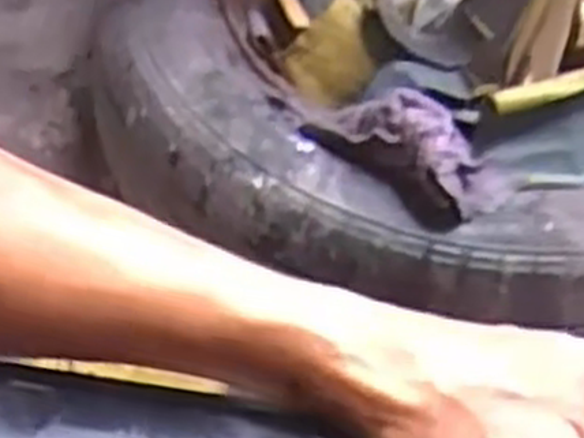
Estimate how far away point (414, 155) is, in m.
0.696
